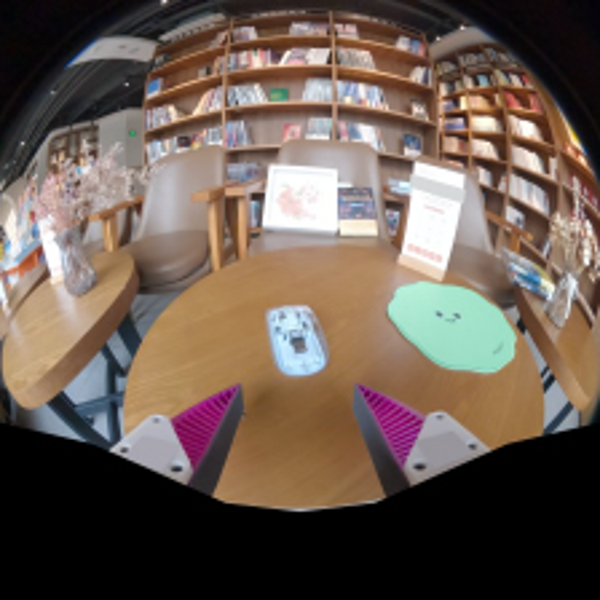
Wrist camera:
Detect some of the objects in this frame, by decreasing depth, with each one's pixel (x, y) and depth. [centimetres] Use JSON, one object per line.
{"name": "dark blue book", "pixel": [413, 145], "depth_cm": 152.2}
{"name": "white picture frame", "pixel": [304, 199], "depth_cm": 89.9}
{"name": "brown leather chair", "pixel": [357, 164], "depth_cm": 89.9}
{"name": "dark blue book", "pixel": [357, 210], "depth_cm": 88.2}
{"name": "brown leather chair", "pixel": [170, 245], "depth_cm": 82.4}
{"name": "brown leather chair", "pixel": [472, 258], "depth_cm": 79.7}
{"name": "white sign stand", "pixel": [437, 194], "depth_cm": 35.2}
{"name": "green mouse pad", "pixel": [456, 328], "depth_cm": 29.3}

